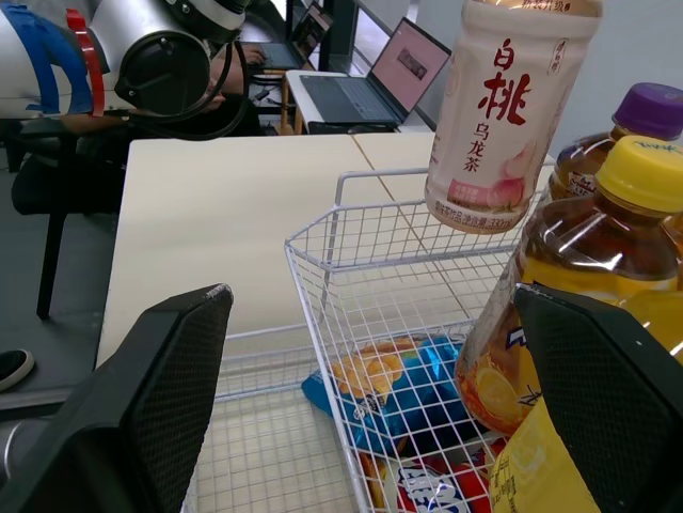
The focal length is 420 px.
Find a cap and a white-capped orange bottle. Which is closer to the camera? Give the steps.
Cap: at (641, 171), depth ≈ 13.8 cm
White-capped orange bottle: at (520, 50), depth ≈ 17.4 cm
Comparison: 13.8 < 17.4
Closer to the camera: cap
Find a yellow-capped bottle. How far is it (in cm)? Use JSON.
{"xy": [603, 246], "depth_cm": 15.5}
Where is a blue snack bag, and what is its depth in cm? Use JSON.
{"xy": [395, 389], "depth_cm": 28.7}
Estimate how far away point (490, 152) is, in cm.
20.4
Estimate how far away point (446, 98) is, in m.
0.21
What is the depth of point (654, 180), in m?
0.14
